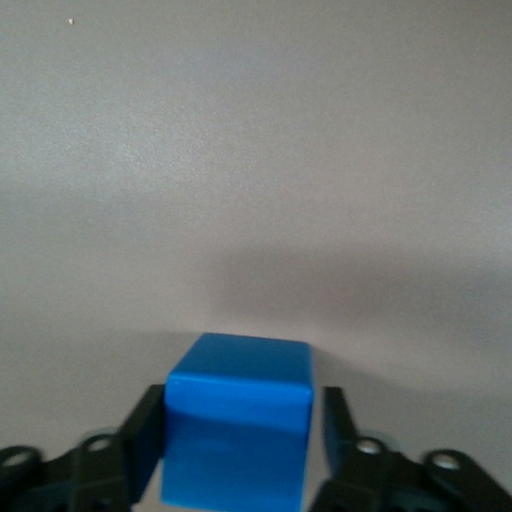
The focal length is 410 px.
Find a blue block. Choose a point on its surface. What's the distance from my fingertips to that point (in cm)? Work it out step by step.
Where the fingertips would meet: at (249, 407), depth ≈ 16.4 cm
Blue block: at (239, 392), depth ≈ 13.5 cm
Ahead = object depth - fingertip depth = 13.5 - 16.4 = -2.9 cm
Right of the fingertips ≈ -0.1 cm
Down from the fingertips ≈ -1.6 cm
Total distance = √(ahead² + right² + down²) = √((-2.9)² + (-0.1)² + (-1.6)²) = 3.3 cm
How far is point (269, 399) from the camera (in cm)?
13.5
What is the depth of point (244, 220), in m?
0.174
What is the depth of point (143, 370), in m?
0.184
